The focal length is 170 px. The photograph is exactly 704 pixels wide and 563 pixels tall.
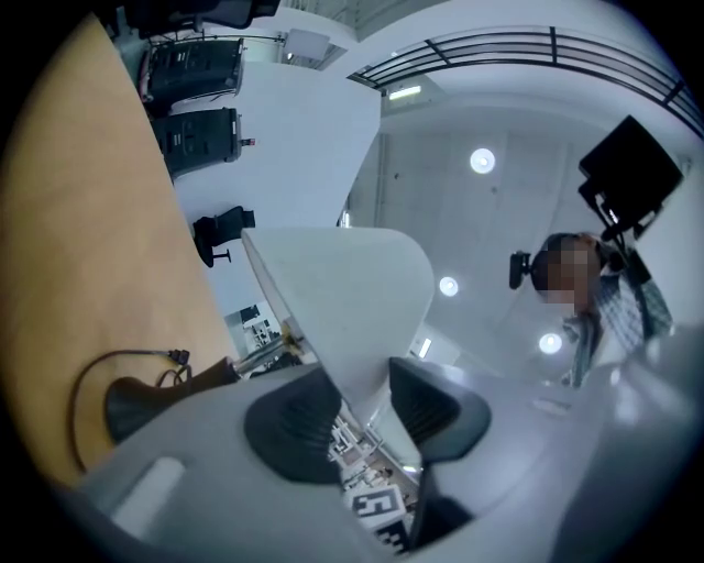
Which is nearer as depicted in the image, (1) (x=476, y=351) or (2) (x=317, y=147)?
(2) (x=317, y=147)

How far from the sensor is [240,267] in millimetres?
2325

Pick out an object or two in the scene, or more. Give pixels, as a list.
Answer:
- thin shade wall (341, 296)

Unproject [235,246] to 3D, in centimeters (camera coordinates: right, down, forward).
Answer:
(-183.8, -50.6, 212.7)

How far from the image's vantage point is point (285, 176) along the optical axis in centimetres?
207.8

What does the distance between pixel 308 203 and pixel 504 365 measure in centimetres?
599.5

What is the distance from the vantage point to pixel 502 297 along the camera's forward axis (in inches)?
141.77

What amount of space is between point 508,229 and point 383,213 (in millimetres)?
4232

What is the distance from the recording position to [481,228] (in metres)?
3.63

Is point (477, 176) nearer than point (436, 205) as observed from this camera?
Yes

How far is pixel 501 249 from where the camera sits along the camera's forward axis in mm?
3362

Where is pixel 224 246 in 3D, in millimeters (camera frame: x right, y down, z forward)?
(-1950, -493, 2010)

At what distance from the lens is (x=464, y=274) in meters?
4.34

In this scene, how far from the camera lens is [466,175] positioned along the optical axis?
342.8 cm

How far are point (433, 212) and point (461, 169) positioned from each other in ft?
4.78

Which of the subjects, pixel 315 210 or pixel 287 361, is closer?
pixel 287 361

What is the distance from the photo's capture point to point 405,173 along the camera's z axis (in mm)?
4811

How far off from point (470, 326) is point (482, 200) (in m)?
3.58
